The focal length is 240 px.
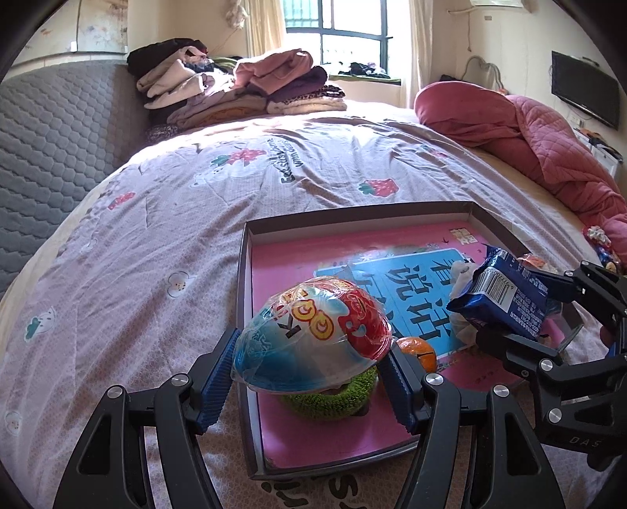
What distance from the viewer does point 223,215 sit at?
0.290 meters

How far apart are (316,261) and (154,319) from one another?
0.163 metres

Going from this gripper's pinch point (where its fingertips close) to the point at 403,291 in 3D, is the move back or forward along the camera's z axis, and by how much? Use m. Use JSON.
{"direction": "forward", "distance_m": 0.070}

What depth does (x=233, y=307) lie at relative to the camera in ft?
0.645

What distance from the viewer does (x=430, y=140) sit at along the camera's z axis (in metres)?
0.546

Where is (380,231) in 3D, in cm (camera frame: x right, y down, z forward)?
(8.1, -4.2, 26.7)

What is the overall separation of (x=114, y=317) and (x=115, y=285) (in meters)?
0.053

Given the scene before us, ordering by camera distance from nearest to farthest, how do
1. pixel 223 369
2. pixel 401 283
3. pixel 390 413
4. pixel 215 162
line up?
pixel 223 369 < pixel 390 413 < pixel 401 283 < pixel 215 162

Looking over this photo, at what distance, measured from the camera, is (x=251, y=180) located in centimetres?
37.2

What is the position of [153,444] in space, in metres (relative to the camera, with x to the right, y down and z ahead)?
(-0.109, 0.123, 0.107)

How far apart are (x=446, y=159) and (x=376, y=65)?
298.8cm

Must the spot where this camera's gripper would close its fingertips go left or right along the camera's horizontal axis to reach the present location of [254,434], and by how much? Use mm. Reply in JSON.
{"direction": "left", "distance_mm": 30}

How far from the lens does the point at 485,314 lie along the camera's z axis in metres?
0.102

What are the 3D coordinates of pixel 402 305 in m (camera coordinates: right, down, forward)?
(0.077, 0.031, 0.189)

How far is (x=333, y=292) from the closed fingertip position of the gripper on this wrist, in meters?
0.045

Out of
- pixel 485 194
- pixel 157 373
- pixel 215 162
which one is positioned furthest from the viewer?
pixel 215 162

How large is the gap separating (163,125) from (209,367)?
124.9cm

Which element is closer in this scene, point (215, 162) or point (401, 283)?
point (401, 283)

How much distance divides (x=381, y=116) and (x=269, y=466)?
3.628 feet

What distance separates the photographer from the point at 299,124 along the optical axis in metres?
0.644

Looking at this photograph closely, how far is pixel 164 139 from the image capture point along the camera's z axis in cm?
85.4

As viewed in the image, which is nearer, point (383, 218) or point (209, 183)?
point (383, 218)

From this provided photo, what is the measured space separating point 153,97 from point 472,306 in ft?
4.362

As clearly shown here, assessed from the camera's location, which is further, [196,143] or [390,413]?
[196,143]

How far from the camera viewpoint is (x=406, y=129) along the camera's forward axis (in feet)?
1.994

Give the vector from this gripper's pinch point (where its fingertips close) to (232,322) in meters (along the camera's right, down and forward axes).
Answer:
(-0.062, 0.009, 0.055)

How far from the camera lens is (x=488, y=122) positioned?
520mm
